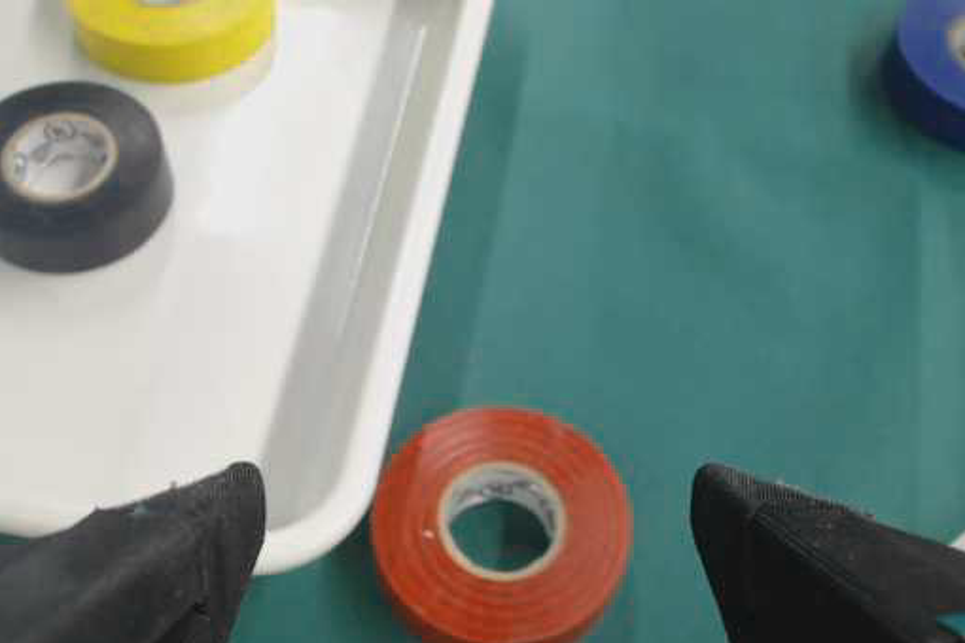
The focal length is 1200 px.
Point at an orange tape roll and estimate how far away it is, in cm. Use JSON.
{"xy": [485, 615], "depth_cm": 32.8}
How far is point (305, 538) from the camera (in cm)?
31.0
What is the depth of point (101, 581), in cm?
11.2
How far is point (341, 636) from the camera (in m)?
0.343
